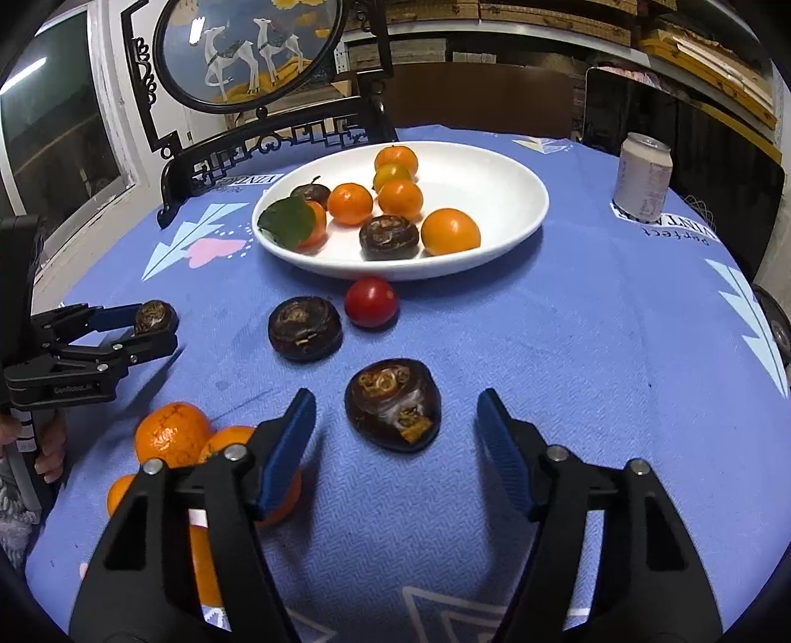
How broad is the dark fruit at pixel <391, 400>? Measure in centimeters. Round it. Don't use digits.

four centimetres

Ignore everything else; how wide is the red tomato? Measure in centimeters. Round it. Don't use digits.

three centimetres

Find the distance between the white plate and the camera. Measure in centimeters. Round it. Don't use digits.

twenty-eight centimetres

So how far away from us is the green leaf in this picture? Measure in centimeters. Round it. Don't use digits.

nineteen centimetres

